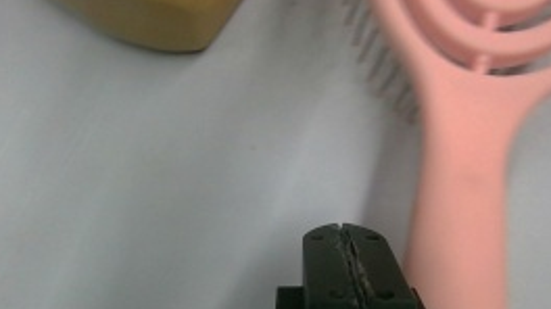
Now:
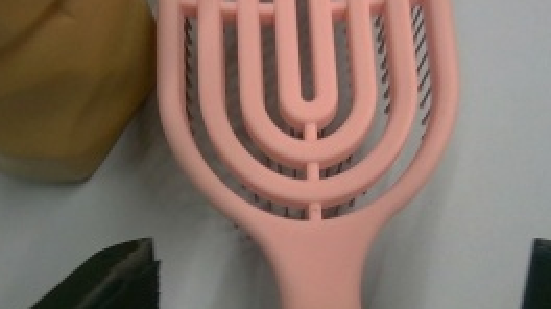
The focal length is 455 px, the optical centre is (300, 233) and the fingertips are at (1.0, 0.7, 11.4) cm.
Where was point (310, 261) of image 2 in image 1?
[466, 111]
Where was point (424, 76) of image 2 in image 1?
out of view
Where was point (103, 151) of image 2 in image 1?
[223, 18]
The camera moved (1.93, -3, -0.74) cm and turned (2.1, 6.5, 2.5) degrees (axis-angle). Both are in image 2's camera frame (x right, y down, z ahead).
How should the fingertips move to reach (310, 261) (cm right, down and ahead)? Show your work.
Same point in image 1: (466, 111)
Lens distortion: small
Without the rotation = (466, 111) rotated by (-2.1, -6.5, -2.5) degrees = (404, 127)
Shift in y = 127 - 261 = -134 px
Pixels from centre = 127 - 233 = -106 px
Depth = (focal length * move down - pixels from centre * move ahead) / shift = (455 * (-3) - (-106) * (-0.74)) / (-134) = (-1365 - 78.44) / (-134) = -1443.44 / (-134) = 10.8 cm
Right of the camera = (x - centre x) * depth / focal length = (310 - 300) * 10.8 / 455 = 0.2 cm
Down from the camera = (y - centre y) * depth / focal length = (261 - 233) * 10.8 / 455 = 0.7 cm
From the fingertips = (right, down, depth) - fingertips = (0.2, 0.7, 10.8) - (1.0, 0.7, 11.4) = (-0.8, 0.0, -0.6) cm
Is that point where the fingertips would close? yes
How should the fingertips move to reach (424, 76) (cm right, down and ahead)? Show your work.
Same point in image 1: out of view, so can't triangulate
Depth ≈ 12.1 cm
Right of the camera = (x - centre x) * depth / focal length = (424 - 300) * 12.1 / 455 = 3.3 cm
Down from the camera = (y - centre y) * depth / focal length = (76 - 233) * 12.1 / 455 = -4.2 cm
From the fingertips = (right, down, depth) - fingertips = (3.3, -4.2, 12.1) - (1.0, 0.7, 11.4) = (2.3, -4.9, 0.7) cm
Is that point where the fingertips would close? no
